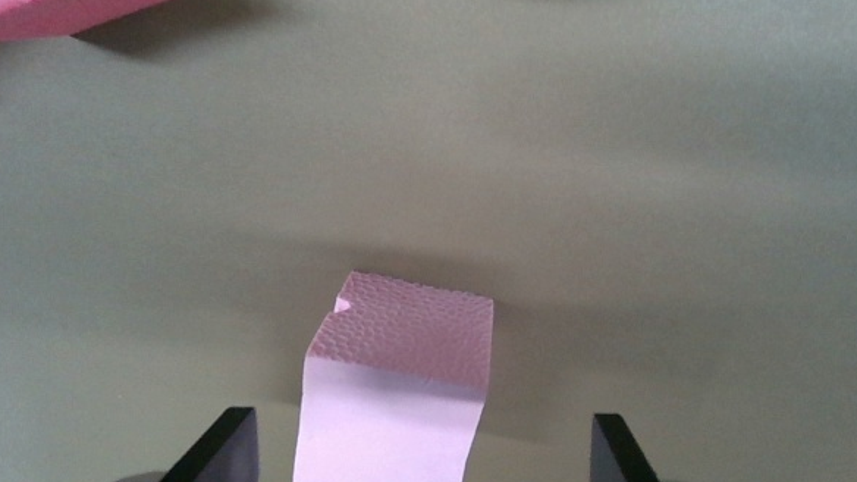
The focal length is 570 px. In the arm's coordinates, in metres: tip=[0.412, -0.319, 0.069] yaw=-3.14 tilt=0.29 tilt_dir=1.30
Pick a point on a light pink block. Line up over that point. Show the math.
Light pink block: at (395, 368)
Spot straight below the gripper: (433, 399)
Offset right in the image ≈ -0.012 m
Offset up in the image ≈ 0.010 m
Image right, in the arm's axes = (cos(yaw), sin(yaw)) = (cos(-3.14), sin(-3.14)) = (-1.000, -0.002)
Image up, in the arm's axes = (-sin(yaw), cos(yaw)) = (0.002, -1.000)
Move = offset right · image right + offset up · image up = -0.012 · (-1.000, -0.002) + 0.010 · (0.002, -1.000) = (0.012, -0.010) m
Target = tip + move = (0.412, -0.319) + (0.012, -0.010) = (0.424, -0.329) m
Distance to move = √(0.012² + (-0.010)²) = 0.016 m
Lined up already (within 0.02 m)? 0.016 < 0.02, so yes
